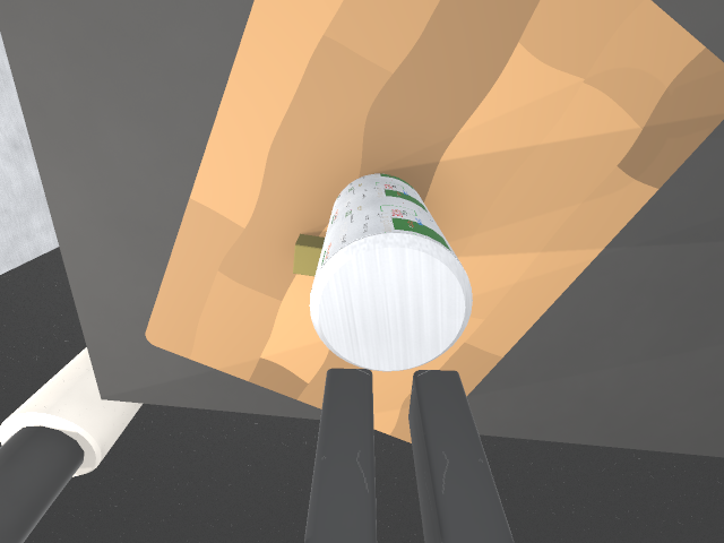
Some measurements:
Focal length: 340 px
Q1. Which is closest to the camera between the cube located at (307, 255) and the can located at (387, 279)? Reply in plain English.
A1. the can

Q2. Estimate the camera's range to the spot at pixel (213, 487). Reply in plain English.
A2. Looks like 1709 millimeters.

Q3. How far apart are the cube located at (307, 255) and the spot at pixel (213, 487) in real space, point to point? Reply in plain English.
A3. About 1960 millimeters apart.

